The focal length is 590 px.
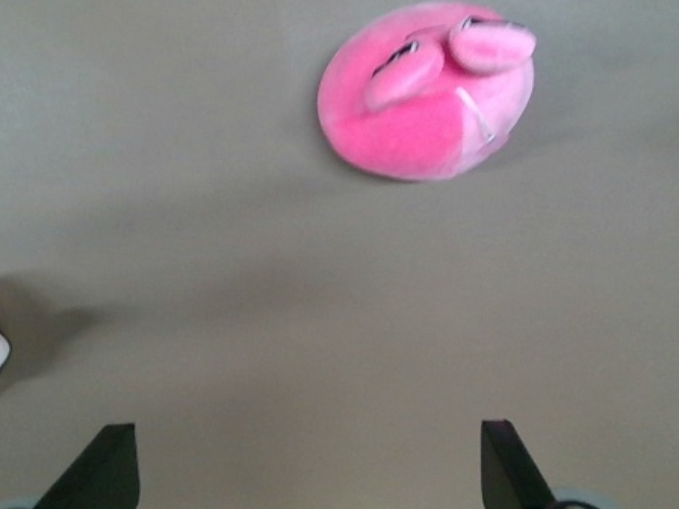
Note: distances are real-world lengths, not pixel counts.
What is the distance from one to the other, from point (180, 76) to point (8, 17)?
18.3 cm

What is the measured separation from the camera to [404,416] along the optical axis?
67.0cm

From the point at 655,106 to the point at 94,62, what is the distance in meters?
0.569

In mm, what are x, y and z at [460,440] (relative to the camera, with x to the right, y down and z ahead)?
(137, 210, 675)

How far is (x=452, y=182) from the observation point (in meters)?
0.602

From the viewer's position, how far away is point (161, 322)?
65.3 centimetres

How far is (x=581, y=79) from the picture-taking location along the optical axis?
56.9 centimetres

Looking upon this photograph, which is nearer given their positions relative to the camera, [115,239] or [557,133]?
[557,133]

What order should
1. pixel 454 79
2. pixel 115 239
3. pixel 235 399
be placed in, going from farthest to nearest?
pixel 235 399 → pixel 115 239 → pixel 454 79

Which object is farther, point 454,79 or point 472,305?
point 472,305

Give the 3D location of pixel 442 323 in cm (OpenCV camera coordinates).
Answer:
(11.2, 7.5, 64.1)

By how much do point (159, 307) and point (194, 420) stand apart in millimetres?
140

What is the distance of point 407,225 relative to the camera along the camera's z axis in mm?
615

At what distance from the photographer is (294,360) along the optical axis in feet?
2.160

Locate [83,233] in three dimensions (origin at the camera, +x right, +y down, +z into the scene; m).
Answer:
(-0.275, -0.023, 0.631)

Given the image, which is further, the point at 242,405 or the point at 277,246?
the point at 242,405

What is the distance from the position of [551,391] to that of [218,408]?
37.4 centimetres

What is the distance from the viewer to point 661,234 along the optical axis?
1.988 ft

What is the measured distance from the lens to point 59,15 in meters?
0.574

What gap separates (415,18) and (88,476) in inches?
17.15

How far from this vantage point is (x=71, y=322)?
0.658m

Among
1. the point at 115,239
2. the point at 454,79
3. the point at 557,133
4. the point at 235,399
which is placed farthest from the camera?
the point at 235,399

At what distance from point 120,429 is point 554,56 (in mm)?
544
